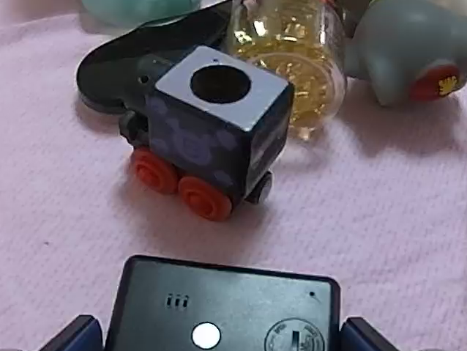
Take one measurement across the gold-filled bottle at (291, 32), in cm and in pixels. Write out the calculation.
Physical size ≈ 4.2 cm
Edge pixels: (227, 34), (343, 32)
Size in the image = √((343 − 227)² + (34 − 32)²) = 116 px
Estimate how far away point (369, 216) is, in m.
0.19
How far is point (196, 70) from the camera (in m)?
0.16
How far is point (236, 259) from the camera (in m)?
0.18
